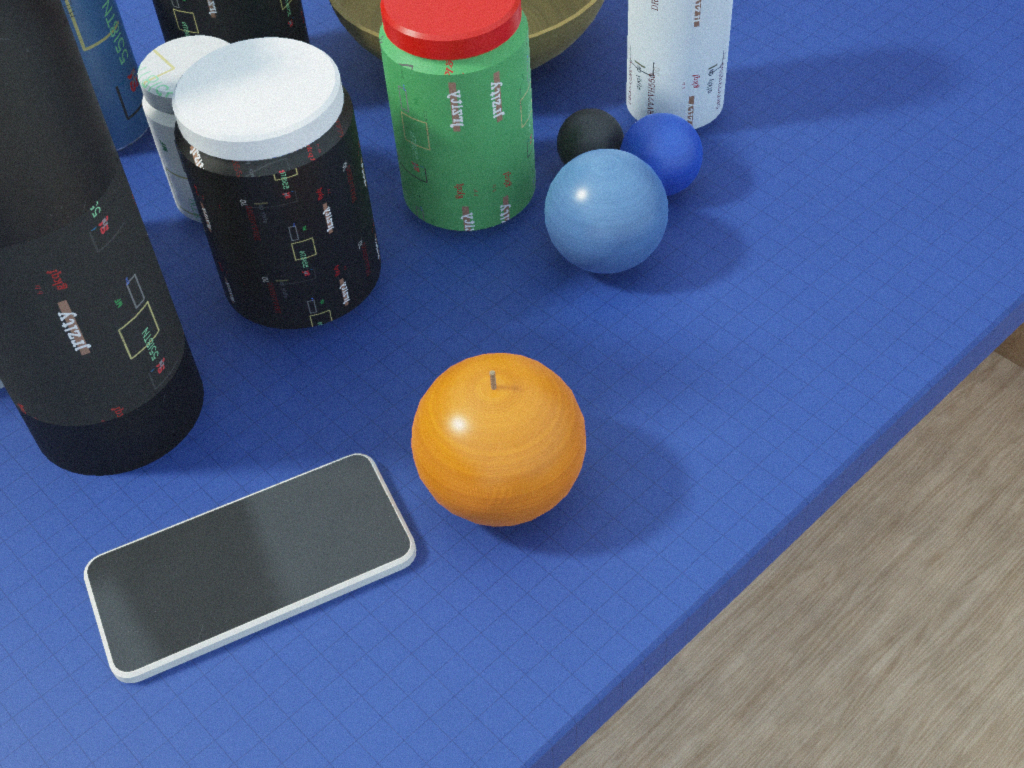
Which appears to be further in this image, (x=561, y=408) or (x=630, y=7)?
(x=630, y=7)

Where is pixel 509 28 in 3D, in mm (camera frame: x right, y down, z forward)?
(-1, -180, 636)

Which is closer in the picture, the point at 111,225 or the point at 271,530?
the point at 111,225

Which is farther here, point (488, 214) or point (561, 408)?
point (488, 214)

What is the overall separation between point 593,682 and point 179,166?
1.215ft

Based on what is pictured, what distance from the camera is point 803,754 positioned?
56.58 inches

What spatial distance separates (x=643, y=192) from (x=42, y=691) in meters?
0.374

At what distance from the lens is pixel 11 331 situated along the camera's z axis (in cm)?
54.3

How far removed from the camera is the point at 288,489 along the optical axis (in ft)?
1.973

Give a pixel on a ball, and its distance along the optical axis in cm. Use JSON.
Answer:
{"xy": [606, 211], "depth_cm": 64.6}

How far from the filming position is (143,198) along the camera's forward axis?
2.485ft

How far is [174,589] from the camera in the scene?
569 millimetres

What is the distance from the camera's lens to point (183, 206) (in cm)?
72.9

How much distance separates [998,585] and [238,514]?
1233mm

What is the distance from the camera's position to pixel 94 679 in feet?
1.807

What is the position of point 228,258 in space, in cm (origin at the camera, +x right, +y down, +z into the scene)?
(-14.5, -6.4, 64.5)

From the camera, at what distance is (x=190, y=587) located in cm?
56.9

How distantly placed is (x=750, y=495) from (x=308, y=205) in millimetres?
255
